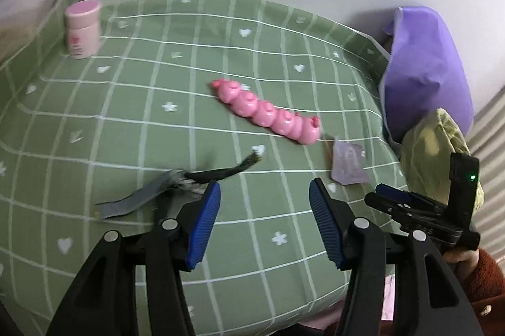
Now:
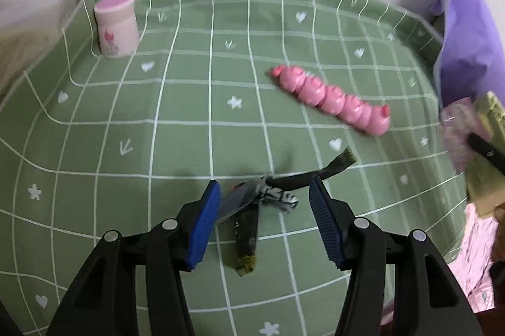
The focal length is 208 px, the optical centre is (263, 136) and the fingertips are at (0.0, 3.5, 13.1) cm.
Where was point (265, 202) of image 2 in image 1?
[178, 191]
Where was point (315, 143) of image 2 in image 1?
[237, 147]
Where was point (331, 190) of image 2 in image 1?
[250, 189]
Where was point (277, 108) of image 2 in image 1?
[208, 115]
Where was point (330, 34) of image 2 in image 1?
[272, 50]
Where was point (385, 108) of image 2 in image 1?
[315, 118]
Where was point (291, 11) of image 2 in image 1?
[237, 27]
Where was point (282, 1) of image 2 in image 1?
[229, 17]
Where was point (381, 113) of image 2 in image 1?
[312, 124]
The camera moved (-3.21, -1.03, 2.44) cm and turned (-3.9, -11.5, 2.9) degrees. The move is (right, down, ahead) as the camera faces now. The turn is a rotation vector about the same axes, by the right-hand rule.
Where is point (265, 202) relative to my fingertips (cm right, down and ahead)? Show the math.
Same point in image 1: (178, 191)
Lens distortion: too large to triangulate
Depth by eye ≈ 15.2 cm
Right of the camera ≈ 0.1 cm
Down from the camera ≈ 5.0 cm
From the fingertips = (right, down, depth) - fingertips = (0.1, 5.0, 15.2) - (0.0, 3.5, 13.1) = (0.1, 1.5, 2.1) cm
Between the fingers? no
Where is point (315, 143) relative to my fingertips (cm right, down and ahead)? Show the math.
Same point in image 1: (237, 147)
Lens distortion: small
Without the rotation = (237, 147) rotated by (3.9, 11.5, -2.9) degrees = (279, 133)
Shift in x = 279 - 315 = -36 px
Pixels from centre = 279 - 263 = 16 px
Depth = (focal length * move right - pixels from centre * move ahead) / shift = (208 * (-3.21) - 16 * 2.44) / (-36) = (-667.68 - 39.04) / (-36) = -706.72 / (-36) = 19.6 cm
Right of the camera = (x - centre x) * depth / focal length = (315 - 263) * 19.6 / 208 = 4.9 cm
Down from the camera = (y - centre y) * depth / focal length = (143 - 136) * 19.6 / 208 = 0.7 cm
From the fingertips = (right, down, depth) - fingertips = (4.9, 0.7, 19.6) - (0.0, 3.5, 13.1) = (4.9, -2.8, 6.5) cm
Between the fingers? no
